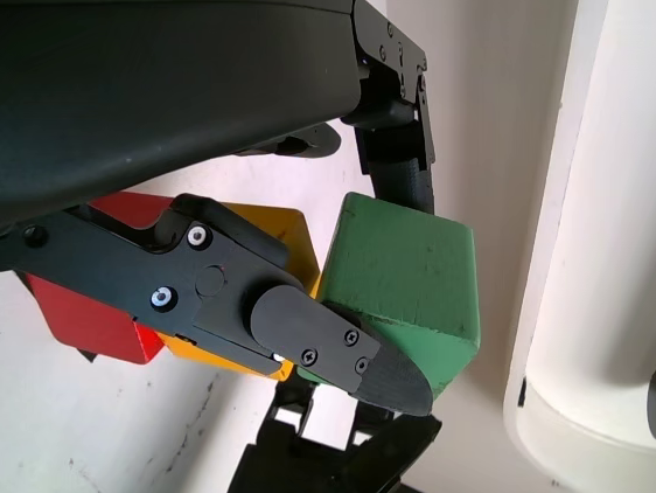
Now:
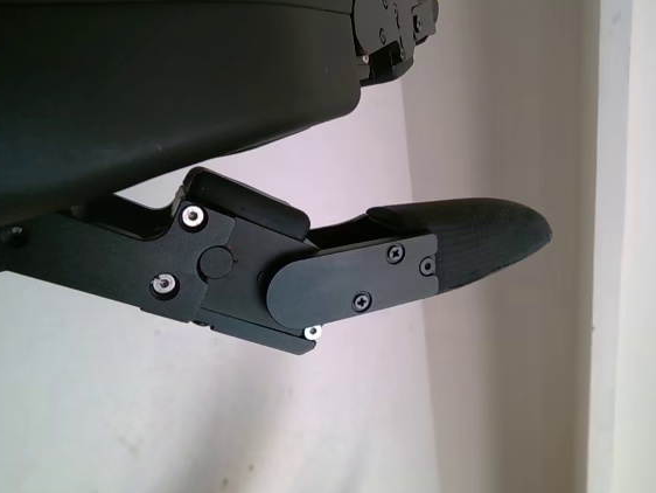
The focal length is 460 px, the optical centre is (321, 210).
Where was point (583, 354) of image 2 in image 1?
[551, 136]
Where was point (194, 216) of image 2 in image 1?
moved
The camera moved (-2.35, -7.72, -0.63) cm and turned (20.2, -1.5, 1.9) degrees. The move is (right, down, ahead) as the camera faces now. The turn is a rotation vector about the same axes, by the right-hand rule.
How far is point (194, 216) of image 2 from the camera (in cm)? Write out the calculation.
Match in image 1: it moved, so can't triangulate
Depth ~ 7.9 cm
